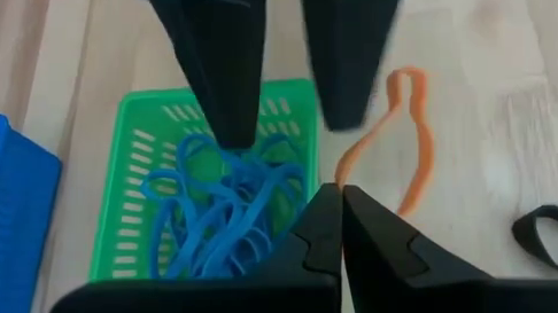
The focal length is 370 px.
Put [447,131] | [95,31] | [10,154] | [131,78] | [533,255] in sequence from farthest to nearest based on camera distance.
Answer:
1. [95,31]
2. [131,78]
3. [10,154]
4. [447,131]
5. [533,255]

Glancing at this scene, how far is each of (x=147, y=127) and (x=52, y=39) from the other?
0.173 metres

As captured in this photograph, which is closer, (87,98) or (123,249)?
(123,249)

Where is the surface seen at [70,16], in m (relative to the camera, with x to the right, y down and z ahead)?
(-0.178, -0.120, 0.326)

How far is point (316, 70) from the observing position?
8.5cm

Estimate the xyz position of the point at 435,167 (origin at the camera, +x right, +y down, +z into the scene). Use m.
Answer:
(0.092, 0.007, 0.212)

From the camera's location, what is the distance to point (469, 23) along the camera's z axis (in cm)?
22.8

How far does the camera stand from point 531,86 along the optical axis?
208mm

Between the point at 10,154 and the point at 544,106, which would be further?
the point at 10,154

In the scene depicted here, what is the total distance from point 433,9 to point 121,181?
0.220 meters

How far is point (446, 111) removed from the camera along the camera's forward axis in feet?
0.716

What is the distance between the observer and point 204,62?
118mm

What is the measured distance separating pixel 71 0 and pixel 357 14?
335mm

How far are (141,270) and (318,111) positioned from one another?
0.132 metres

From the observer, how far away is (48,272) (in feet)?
0.869

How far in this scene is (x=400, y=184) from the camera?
215 mm

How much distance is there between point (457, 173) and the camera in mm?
208

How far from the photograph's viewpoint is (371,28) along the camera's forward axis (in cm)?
8.6

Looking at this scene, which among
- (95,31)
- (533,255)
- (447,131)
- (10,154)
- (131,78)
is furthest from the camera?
(95,31)

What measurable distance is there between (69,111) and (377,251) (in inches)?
11.59

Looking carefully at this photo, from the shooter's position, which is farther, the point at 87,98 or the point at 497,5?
the point at 87,98

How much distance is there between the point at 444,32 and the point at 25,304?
1.061 feet

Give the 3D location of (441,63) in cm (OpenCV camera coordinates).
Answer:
(10.3, -5.9, 22.7)
